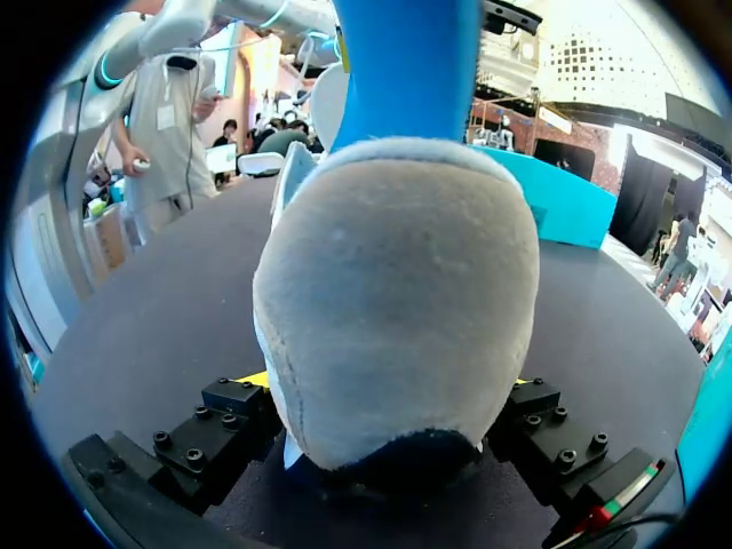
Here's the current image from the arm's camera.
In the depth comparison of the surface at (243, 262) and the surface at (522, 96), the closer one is the surface at (243, 262).
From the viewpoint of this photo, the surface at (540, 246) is 0.34 m away.
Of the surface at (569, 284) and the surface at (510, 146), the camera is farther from the surface at (510, 146).
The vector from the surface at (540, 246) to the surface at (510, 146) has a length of 4.32 m.
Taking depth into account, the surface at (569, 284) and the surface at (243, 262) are 0.40 m apart.
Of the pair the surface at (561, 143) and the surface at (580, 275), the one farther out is the surface at (561, 143).
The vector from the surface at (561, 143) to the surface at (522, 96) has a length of 1.62 m.
